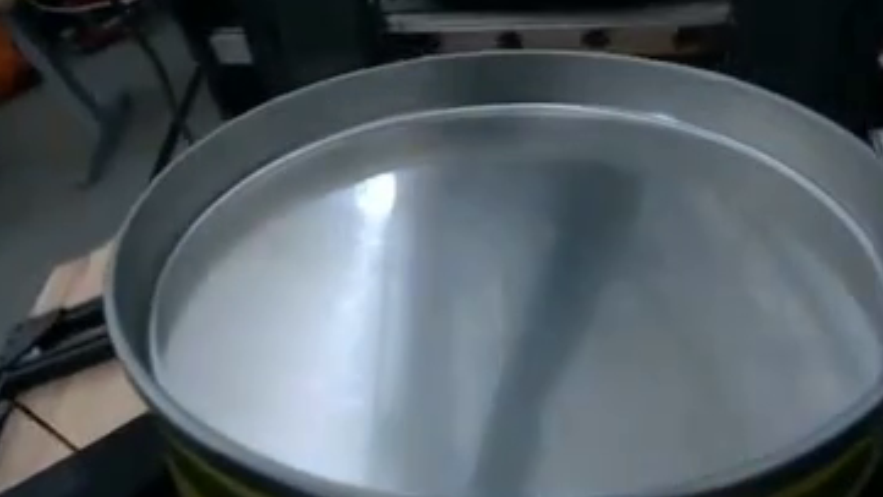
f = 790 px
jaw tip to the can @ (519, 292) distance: 33 mm
